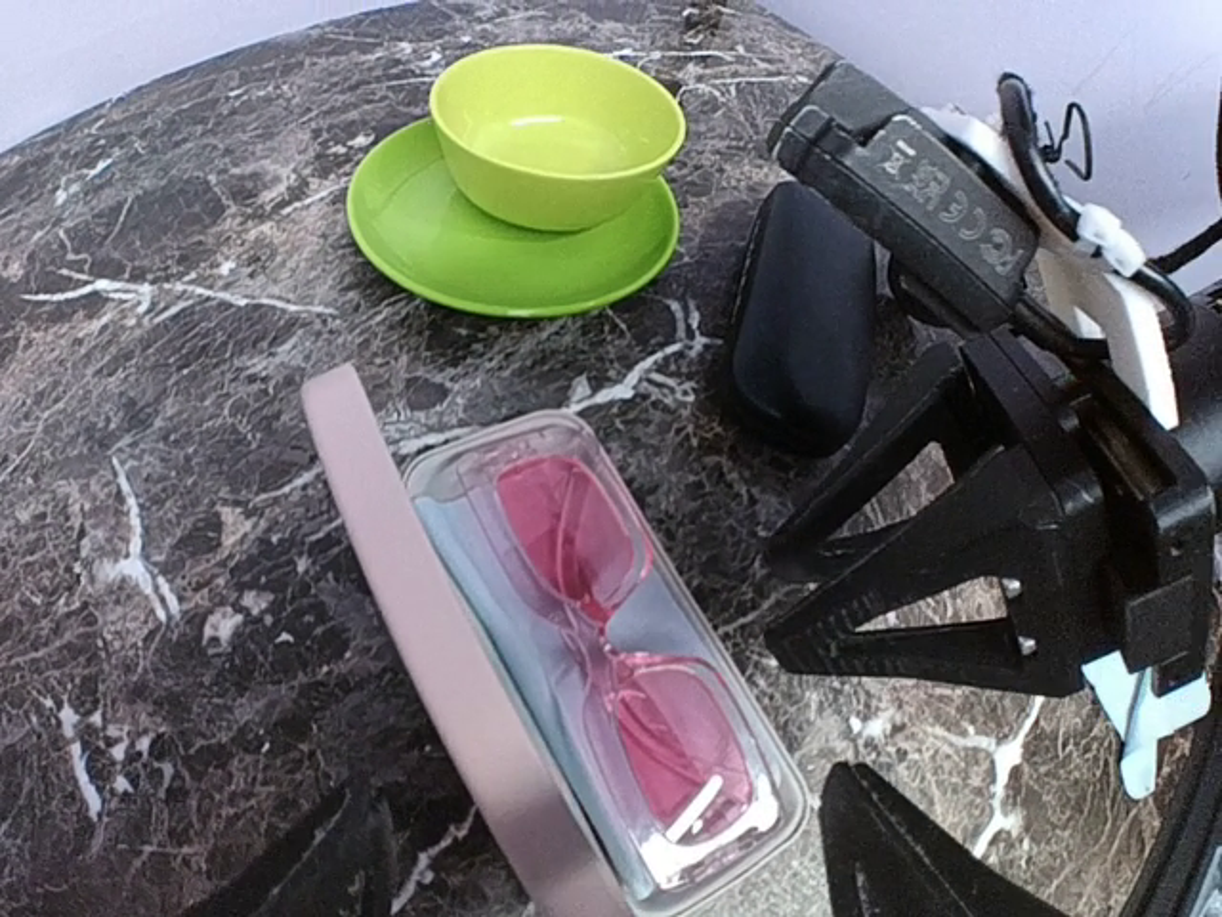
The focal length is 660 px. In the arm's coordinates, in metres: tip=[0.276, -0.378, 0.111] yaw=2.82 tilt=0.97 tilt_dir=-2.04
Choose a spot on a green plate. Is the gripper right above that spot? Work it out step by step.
Green plate: pixel (472, 262)
Where the gripper would land: (586, 810)
Error right in the picture ≈ -0.037 m
Error up in the picture ≈ 0.210 m
Picture right, in the arm's axes = (cos(yaw), sin(yaw)) = (cos(2.82), sin(2.82)) = (-0.949, 0.316)
Picture up, in the arm's axes = (-sin(yaw), cos(yaw)) = (-0.316, -0.949)
Move = error right × picture right + error up × picture up = -0.037 × (-0.949, 0.316) + 0.210 × (-0.316, -0.949) = (-0.031, -0.211) m
New position = tip + move = (0.276, -0.378) + (-0.031, -0.211) = (0.245, -0.589) m
Distance to move = √((-0.031)² + (-0.211)²) = 0.213 m
Lined up (within 0.02 m)? 0.213 ≥ 0.02, so no
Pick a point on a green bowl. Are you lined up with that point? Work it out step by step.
Green bowl: pixel (558, 134)
Where the gripper would land: (586, 810)
Error right in the picture ≈ -0.006 m
Error up in the picture ≈ 0.295 m
Picture right, in the arm's axes = (cos(yaw), sin(yaw)) = (cos(2.82), sin(2.82)) = (-0.949, 0.316)
Picture up, in the arm's axes = (-sin(yaw), cos(yaw)) = (-0.316, -0.949)
Move = error right × picture right + error up × picture up = -0.006 × (-0.949, 0.316) + 0.295 × (-0.316, -0.949) = (-0.088, -0.282) m
New position = tip + move = (0.276, -0.378) + (-0.088, -0.282) = (0.188, -0.660) m
Distance to move = √((-0.088)² + (-0.282)²) = 0.295 m
Lined up (within 0.02 m)? 0.295 ≥ 0.02, so no
